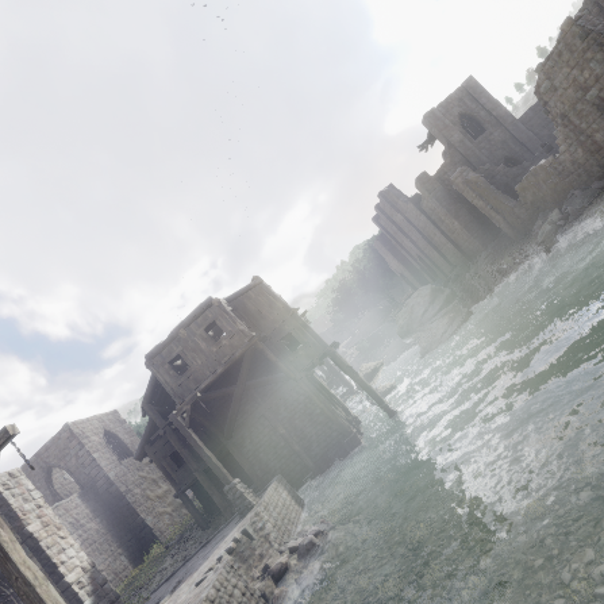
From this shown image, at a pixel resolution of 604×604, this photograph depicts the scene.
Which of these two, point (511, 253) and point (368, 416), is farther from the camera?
point (511, 253)

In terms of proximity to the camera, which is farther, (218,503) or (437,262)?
(437,262)

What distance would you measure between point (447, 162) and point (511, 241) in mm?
9610

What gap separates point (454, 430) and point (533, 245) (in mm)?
20758

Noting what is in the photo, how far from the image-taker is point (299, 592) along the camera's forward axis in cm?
1021

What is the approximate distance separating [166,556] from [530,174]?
31.5m

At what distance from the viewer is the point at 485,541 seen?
6.86m

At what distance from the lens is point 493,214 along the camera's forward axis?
33619 mm

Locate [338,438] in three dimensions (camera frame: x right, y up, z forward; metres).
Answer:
(1.90, -7.06, 21.97)

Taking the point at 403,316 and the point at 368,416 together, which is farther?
the point at 403,316

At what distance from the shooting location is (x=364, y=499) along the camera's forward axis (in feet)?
43.5

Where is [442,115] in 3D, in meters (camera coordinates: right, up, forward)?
(13.07, 17.18, 39.94)

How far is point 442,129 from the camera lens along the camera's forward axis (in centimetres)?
3975

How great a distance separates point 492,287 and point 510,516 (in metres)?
26.2

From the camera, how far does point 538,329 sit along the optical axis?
50.5 ft

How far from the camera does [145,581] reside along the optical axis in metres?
20.7

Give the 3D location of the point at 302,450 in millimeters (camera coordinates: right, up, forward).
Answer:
(31, -7661, 21971)

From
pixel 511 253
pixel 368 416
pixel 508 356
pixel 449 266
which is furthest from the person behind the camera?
pixel 449 266

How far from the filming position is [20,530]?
1388 centimetres

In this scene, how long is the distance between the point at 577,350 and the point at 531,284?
12.8 m

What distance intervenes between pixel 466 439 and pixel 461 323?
63.7ft

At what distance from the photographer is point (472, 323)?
2659cm

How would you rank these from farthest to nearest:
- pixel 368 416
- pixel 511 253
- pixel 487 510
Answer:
pixel 511 253, pixel 368 416, pixel 487 510
